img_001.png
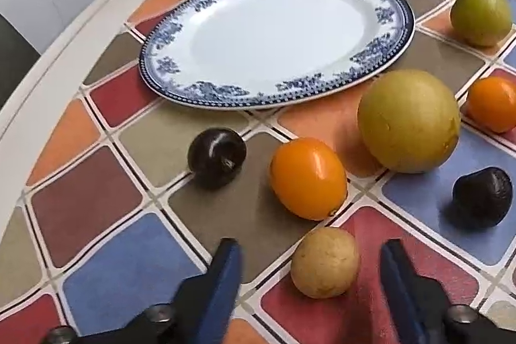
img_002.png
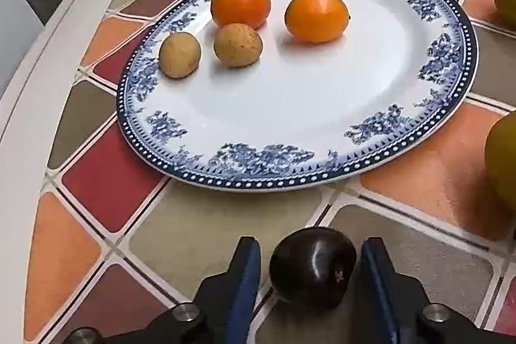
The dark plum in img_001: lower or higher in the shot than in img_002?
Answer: higher
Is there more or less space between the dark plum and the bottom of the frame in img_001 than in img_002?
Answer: more
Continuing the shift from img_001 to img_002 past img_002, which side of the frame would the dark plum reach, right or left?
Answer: right
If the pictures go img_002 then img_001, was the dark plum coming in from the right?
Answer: yes
